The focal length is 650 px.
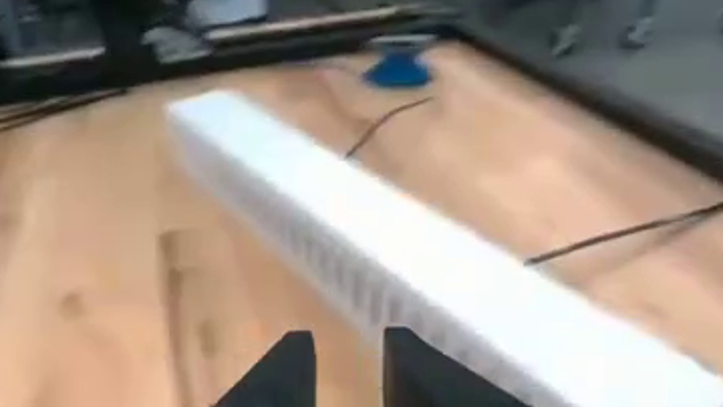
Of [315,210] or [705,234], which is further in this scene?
[705,234]

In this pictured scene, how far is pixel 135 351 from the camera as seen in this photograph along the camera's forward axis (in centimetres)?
30.7

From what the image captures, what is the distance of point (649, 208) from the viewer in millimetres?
430

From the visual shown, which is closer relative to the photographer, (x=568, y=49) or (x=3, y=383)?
(x=3, y=383)

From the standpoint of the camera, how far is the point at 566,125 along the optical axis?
546 millimetres

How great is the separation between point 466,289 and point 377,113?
334mm

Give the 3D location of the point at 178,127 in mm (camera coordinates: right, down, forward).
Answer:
(-136, -56, 474)

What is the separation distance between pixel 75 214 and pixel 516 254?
0.291 metres

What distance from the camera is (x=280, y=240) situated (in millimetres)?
373

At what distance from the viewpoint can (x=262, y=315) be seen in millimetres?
332

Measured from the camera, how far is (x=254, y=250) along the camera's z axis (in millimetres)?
390

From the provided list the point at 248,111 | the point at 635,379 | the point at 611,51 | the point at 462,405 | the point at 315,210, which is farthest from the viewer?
the point at 611,51

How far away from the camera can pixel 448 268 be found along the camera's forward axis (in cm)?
27.9

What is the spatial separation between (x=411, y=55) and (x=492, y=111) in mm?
118

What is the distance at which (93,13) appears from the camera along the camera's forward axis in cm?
64.2

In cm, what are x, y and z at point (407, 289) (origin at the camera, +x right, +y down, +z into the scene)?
(1.8, 3.5, 27.0)

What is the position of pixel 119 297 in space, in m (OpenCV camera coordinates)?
(-0.135, 0.052, 0.351)

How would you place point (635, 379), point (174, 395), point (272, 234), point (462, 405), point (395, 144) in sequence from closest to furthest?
point (462, 405)
point (635, 379)
point (174, 395)
point (272, 234)
point (395, 144)

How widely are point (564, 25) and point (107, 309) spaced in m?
3.421

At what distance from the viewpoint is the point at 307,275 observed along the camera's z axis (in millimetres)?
355

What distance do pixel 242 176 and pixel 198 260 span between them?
0.187 feet

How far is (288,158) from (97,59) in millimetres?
383

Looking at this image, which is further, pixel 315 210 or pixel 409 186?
pixel 409 186
